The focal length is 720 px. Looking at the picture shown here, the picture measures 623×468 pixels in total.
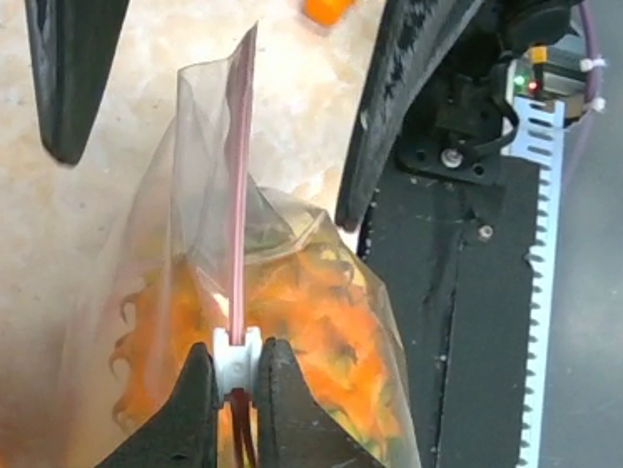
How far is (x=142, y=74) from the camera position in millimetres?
453

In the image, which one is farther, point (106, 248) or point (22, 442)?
point (106, 248)

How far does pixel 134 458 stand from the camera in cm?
8.5

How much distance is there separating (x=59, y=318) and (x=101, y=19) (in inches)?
11.64

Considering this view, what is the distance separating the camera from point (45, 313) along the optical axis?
0.399 meters

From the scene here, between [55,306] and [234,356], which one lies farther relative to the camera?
[55,306]

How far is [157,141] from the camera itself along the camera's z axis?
442 mm

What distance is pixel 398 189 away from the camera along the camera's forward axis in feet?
1.563

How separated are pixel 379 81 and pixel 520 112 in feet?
1.370

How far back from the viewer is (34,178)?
417mm

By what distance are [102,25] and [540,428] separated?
1.315 ft

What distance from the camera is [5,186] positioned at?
16.18 inches

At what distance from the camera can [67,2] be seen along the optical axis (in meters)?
0.122

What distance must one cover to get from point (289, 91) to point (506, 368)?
224mm

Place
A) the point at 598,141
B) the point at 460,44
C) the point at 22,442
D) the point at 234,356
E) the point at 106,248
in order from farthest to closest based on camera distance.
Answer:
the point at 598,141 > the point at 460,44 > the point at 106,248 > the point at 22,442 > the point at 234,356

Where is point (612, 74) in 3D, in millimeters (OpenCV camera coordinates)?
(214, -114, 544)

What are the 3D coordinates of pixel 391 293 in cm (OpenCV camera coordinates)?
(4.8, 3.7, 45.6)

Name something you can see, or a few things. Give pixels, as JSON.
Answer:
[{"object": "zipper", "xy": [243, 183]}]
